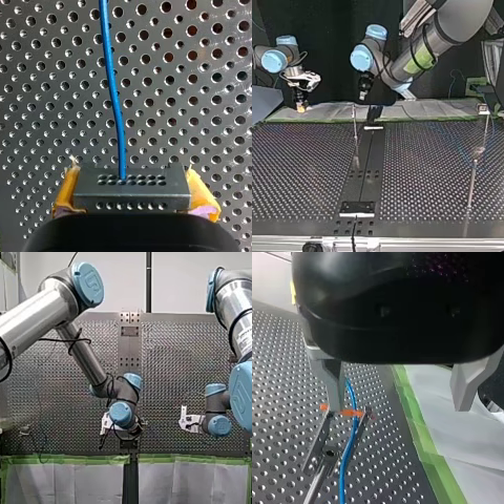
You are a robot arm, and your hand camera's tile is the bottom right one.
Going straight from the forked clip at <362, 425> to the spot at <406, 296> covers 14.6cm.
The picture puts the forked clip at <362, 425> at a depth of 21.4cm.
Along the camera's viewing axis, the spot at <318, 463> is 22.6cm out.
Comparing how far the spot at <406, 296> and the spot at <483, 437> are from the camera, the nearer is the spot at <406, 296>.
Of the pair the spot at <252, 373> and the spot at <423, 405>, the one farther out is the spot at <423, 405>.
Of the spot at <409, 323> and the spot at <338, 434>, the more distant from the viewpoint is the spot at <338, 434>.
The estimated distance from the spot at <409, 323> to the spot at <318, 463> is 16.9cm.
